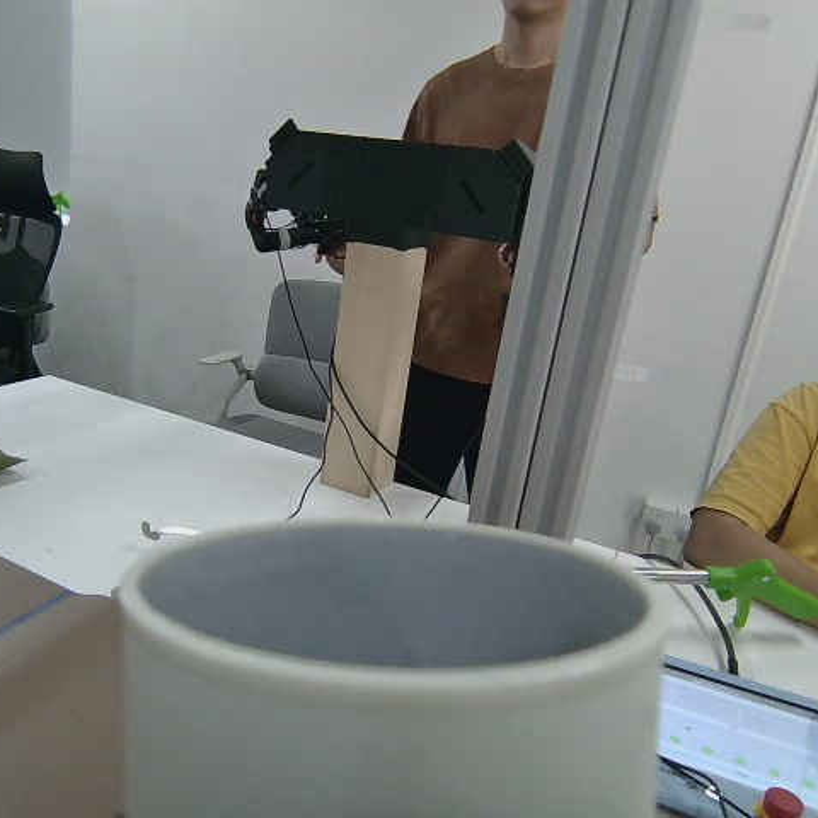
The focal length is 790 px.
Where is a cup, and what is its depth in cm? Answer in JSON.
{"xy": [322, 668], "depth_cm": 10.7}
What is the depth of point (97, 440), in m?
1.39
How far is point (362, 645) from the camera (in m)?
0.18
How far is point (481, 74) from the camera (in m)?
1.58
